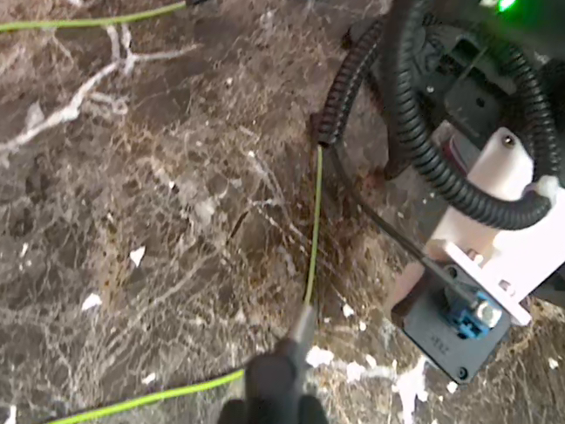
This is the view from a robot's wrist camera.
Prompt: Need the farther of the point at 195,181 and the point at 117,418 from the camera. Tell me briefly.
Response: The point at 195,181 is farther.

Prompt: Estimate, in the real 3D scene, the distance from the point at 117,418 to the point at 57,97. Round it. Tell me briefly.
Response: 6 inches or so.

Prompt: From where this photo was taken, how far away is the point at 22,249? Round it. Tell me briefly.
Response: I'd say 11 inches.

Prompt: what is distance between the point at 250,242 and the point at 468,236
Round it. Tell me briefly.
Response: ~5 inches

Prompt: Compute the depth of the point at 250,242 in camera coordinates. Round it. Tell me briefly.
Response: That's 12 inches.

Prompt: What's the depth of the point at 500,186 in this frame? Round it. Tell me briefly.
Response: 10 inches.

